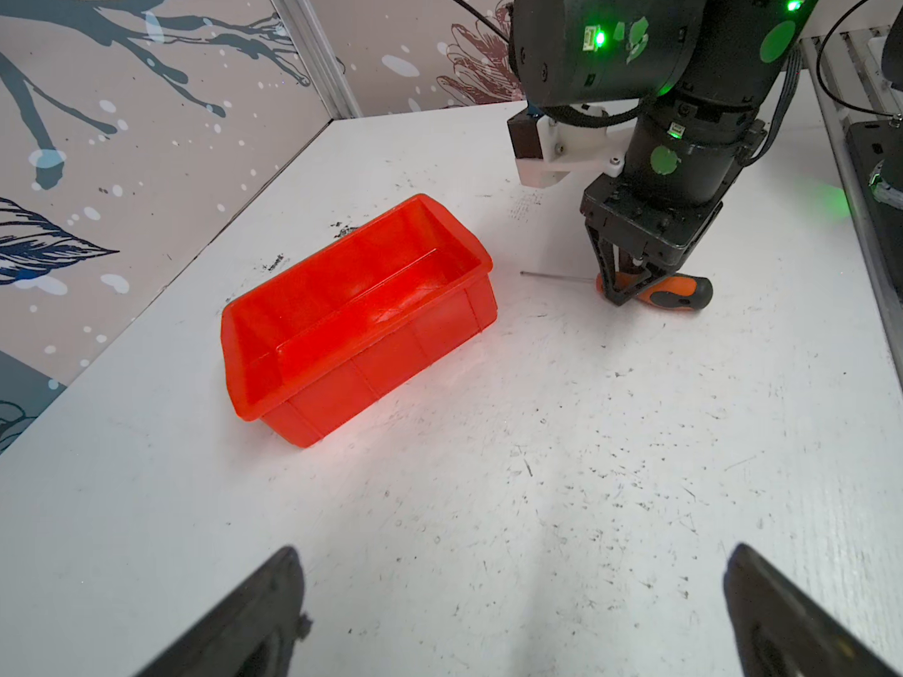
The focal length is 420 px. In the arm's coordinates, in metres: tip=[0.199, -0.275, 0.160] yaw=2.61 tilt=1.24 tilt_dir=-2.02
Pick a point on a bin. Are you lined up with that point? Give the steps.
Bin: at (386, 380)
Spot straight below the gripper: (583, 660)
Error right in the picture ≈ -0.124 m
Error up in the picture ≈ 0.158 m
Picture right, in the arm's axes = (cos(yaw), sin(yaw)) = (cos(2.61), sin(2.61)) = (-0.862, 0.507)
Picture up, in the arm's axes = (-sin(yaw), cos(yaw)) = (-0.507, -0.862)
Move = error right × picture right + error up × picture up = -0.124 × (-0.862, 0.507) + 0.158 × (-0.507, -0.862) = (0.027, -0.199) m
Target = tip + move = (0.199, -0.275) + (0.027, -0.199) = (0.226, -0.474) m
Length of the move = √(0.027² + (-0.199)²) = 0.201 m
Lined up (within 0.02 m)? 0.201 ≥ 0.02, so no
